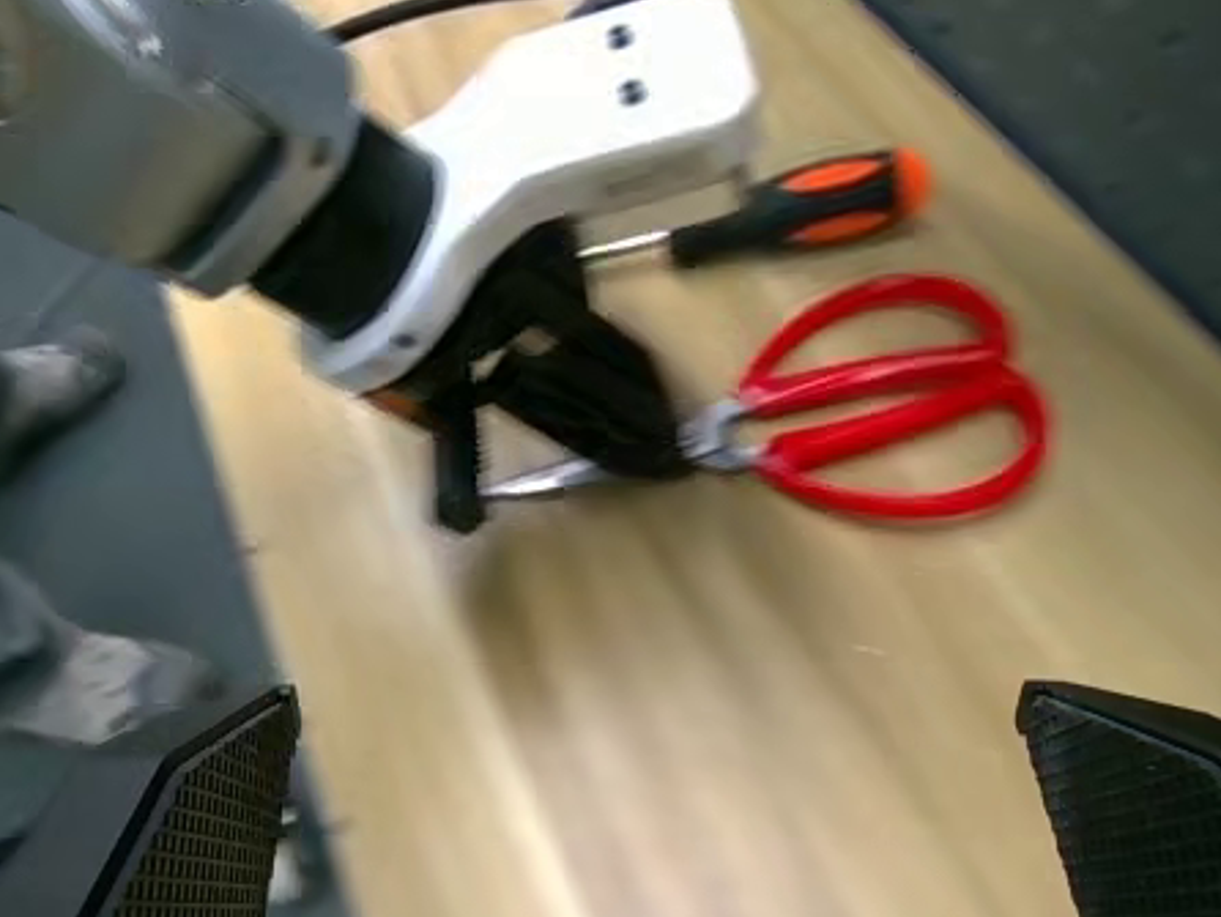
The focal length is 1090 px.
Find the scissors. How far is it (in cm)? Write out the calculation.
Pixel: (956, 384)
Endpoints: (732, 396), (1038, 396)
Size in pixels = 1038 − 732 = 306 px
Physical size ≈ 8.8 cm
Depth = focal length × physical size / size in pixels = 1090 × 8.8 / 306 = 31.3 cm
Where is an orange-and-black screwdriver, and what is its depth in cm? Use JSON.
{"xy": [833, 201], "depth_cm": 34.7}
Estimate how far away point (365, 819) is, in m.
0.287
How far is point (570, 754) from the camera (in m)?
0.286
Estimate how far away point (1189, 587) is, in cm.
28.0
